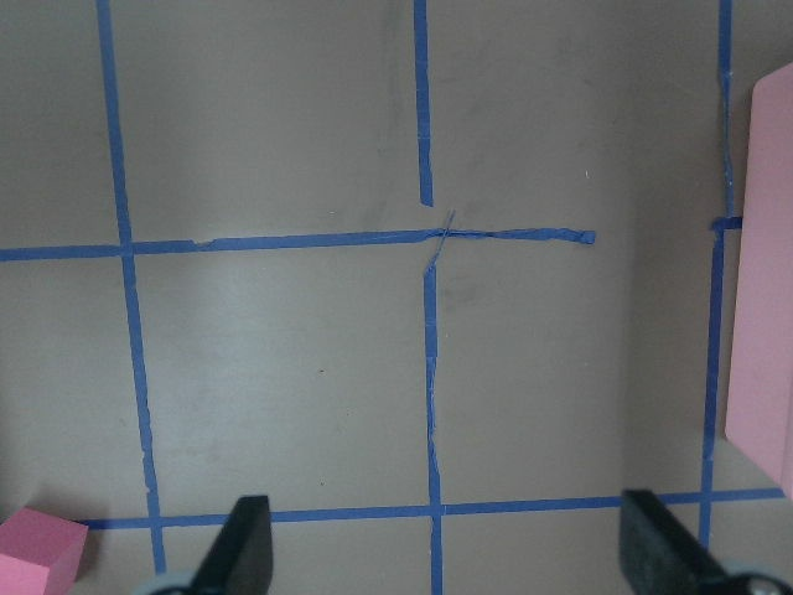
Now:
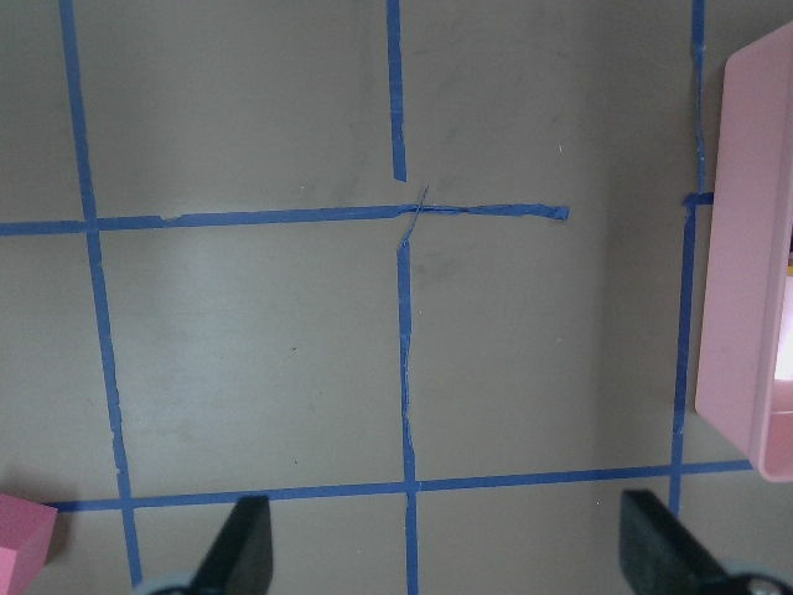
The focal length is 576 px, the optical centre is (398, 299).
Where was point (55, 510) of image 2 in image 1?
[85, 527]
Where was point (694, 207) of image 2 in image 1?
[722, 231]
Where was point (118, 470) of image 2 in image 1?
[148, 489]
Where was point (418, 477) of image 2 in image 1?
[443, 501]
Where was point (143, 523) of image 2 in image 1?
[171, 542]
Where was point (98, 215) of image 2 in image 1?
[133, 239]
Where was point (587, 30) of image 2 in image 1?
[613, 57]
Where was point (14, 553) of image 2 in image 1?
[46, 570]
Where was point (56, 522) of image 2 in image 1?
[86, 539]
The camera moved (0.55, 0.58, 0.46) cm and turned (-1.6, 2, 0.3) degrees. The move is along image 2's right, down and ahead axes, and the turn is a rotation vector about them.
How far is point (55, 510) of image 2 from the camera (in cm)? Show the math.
Match in image 1: (85, 527)
Lens distortion: small
Without the rotation = (85, 527) rotated by (1.6, -2, -0.3) degrees = (63, 515)
Disparity in x = 63 - 55 = 8 px, too small to triangulate
Estimated depth ≈ 48.7 cm
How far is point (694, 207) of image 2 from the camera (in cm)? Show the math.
Match in image 1: (722, 231)
Lens distortion: small
Without the rotation = (722, 231) rotated by (1.6, -2, -0.3) degrees = (697, 214)
Disparity in y = 214 - 207 = 7 px, too small to triangulate
Estimated depth ≈ 46.8 cm
